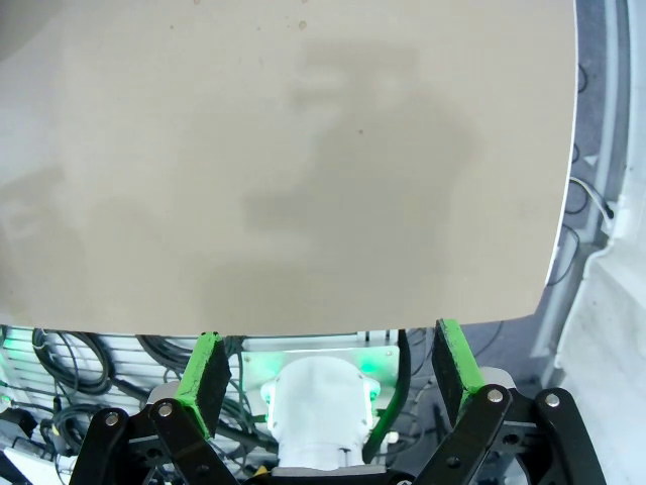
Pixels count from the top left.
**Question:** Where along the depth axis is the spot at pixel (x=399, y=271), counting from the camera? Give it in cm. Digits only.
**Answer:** 31

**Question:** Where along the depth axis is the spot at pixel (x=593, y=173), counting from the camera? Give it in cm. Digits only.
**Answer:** 115

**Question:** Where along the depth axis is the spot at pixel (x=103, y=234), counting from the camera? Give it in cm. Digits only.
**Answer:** 29

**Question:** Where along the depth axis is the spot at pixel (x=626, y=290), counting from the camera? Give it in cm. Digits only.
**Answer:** 101

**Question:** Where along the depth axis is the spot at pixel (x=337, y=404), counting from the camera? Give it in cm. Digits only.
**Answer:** 47

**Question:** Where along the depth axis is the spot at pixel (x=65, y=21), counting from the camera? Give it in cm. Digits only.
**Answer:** 20

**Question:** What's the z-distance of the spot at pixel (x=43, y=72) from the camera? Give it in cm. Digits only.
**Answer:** 22

